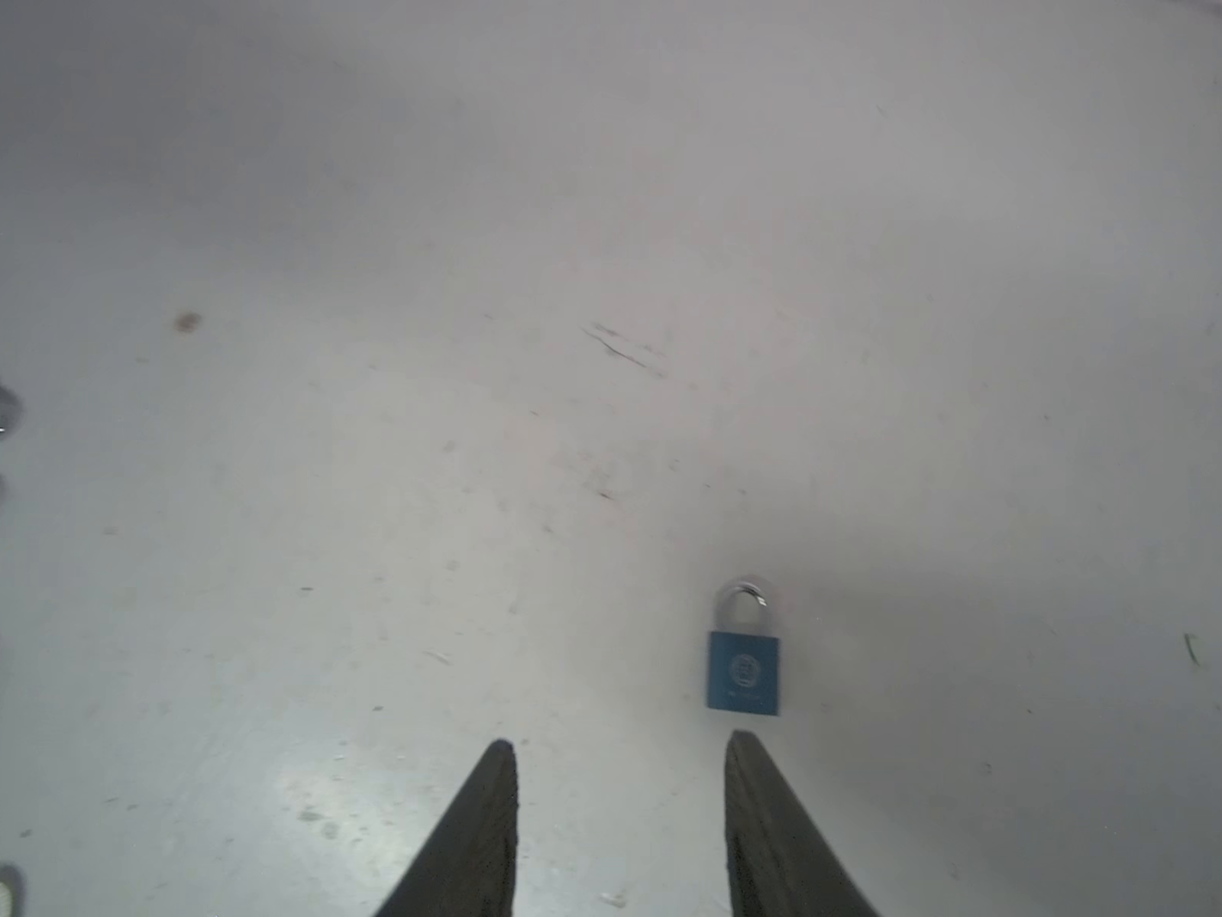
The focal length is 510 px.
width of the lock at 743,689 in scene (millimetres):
24
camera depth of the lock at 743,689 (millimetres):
175
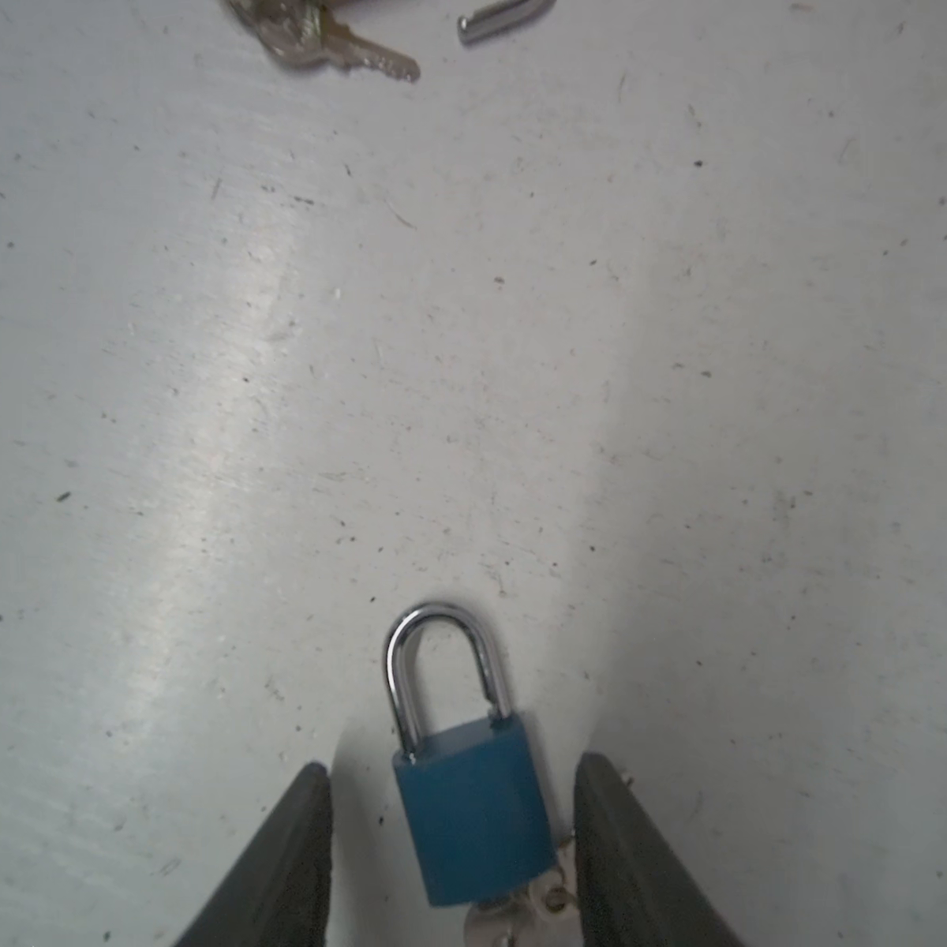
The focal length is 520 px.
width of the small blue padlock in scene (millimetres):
25
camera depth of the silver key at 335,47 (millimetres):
106
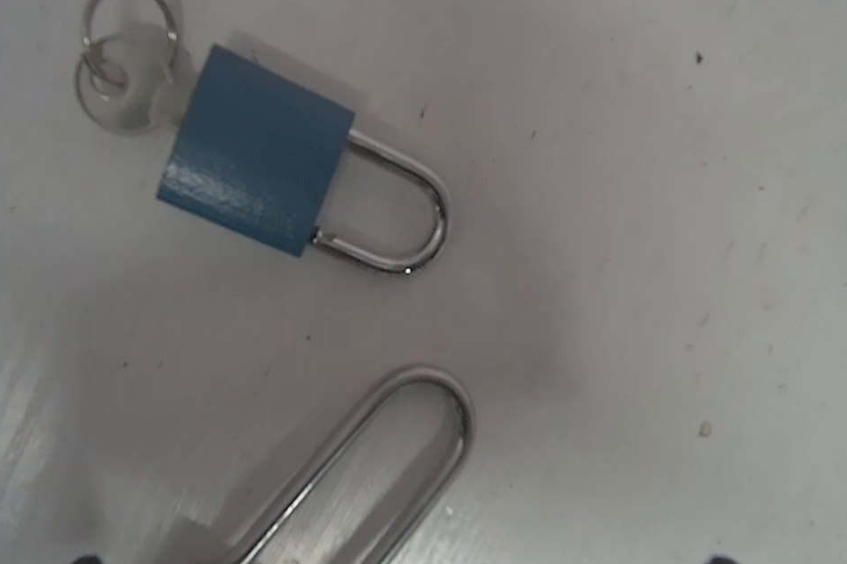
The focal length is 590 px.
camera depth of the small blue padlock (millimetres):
95
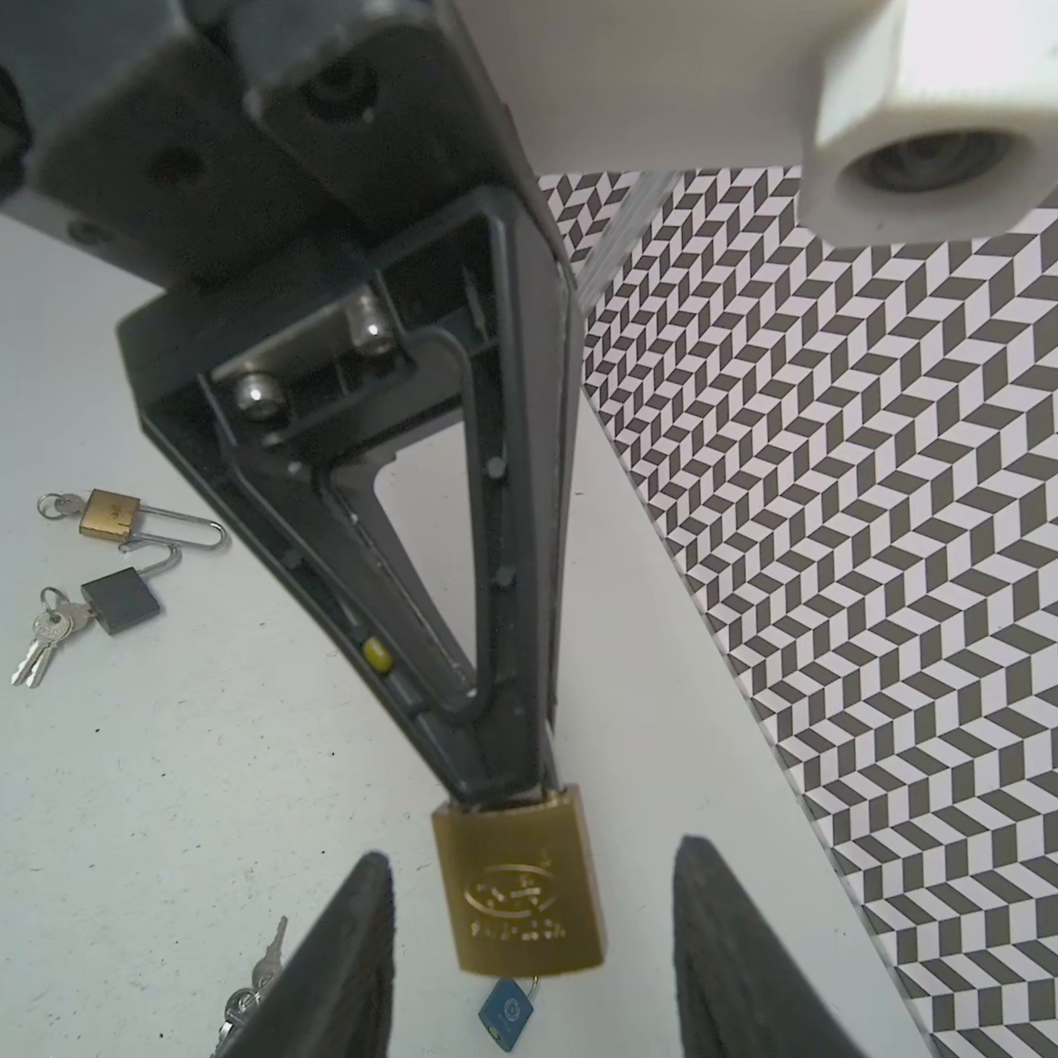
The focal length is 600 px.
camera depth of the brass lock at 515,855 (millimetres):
95
